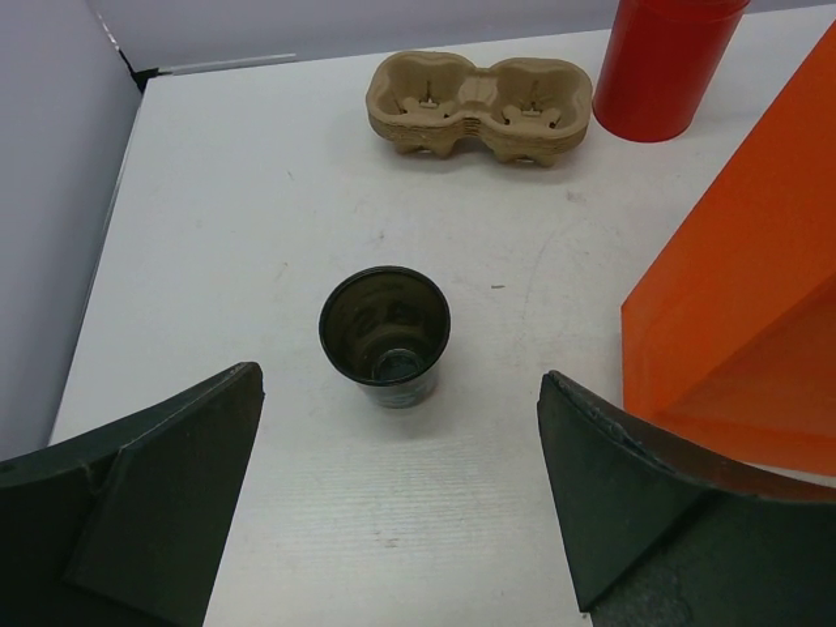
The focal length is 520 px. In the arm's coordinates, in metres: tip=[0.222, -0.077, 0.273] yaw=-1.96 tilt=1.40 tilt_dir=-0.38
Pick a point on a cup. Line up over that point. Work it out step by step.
Cup: pixel (384, 320)
Spot straight below the gripper: (433, 517)
Offset right in the image ≈ -0.037 m
Offset up in the image ≈ 0.144 m
Image right, in the arm's axes = (cos(yaw), sin(yaw)) = (cos(-1.96), sin(-1.96)) = (-0.379, -0.925)
Image up, in the arm's axes = (-sin(yaw), cos(yaw)) = (0.925, -0.379)
Move = offset right × image right + offset up × image up = -0.037 × (-0.379, -0.925) + 0.144 × (0.925, -0.379) = (0.147, -0.020) m
Goal = tip + move = (0.222, -0.077) + (0.147, -0.020) = (0.369, -0.097) m
Length of the move = √(0.147² + (-0.020)²) = 0.148 m
Already lined up (within 0.02 m)? 0.148 ≥ 0.02, so no
